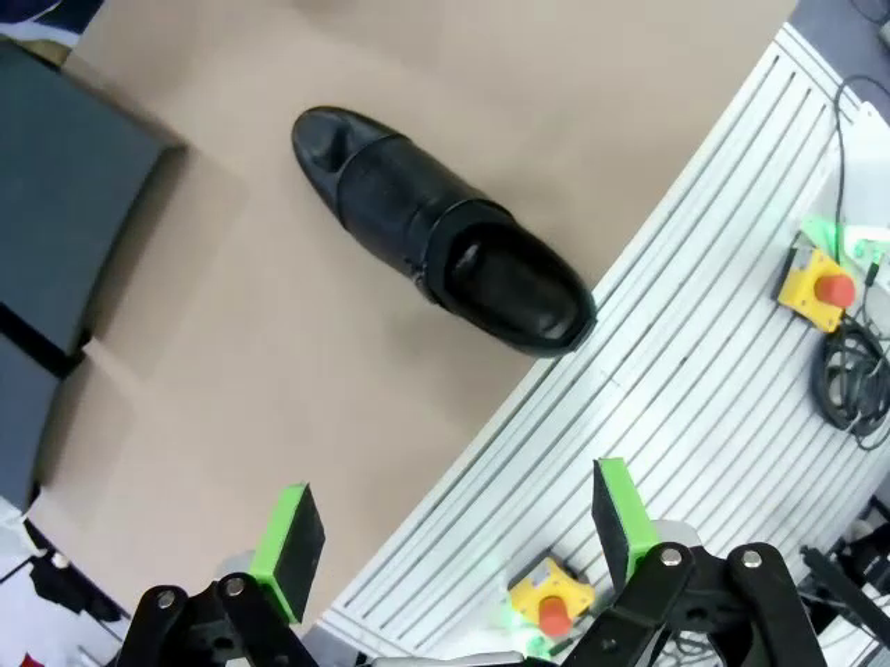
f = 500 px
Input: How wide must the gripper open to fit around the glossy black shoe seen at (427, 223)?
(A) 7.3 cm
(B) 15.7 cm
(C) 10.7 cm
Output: A
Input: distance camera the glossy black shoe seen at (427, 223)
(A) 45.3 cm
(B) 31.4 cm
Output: B
